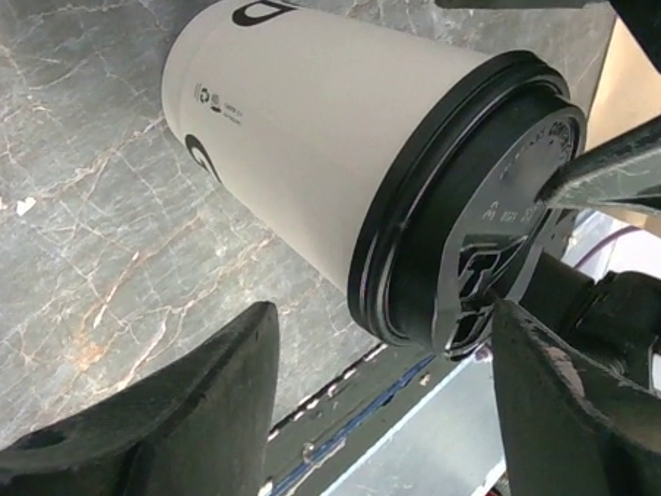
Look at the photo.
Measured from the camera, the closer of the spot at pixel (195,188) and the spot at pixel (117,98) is the spot at pixel (117,98).
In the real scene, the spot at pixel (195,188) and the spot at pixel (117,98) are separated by five centimetres, point to point.
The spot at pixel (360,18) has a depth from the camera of twenty-seven centimetres.
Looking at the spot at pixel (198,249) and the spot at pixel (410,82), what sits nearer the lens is the spot at pixel (410,82).
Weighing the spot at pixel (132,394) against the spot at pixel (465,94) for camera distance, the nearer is the spot at pixel (132,394).
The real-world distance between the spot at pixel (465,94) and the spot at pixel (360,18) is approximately fourteen centimetres.
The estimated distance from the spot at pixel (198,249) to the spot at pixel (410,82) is fourteen centimetres.
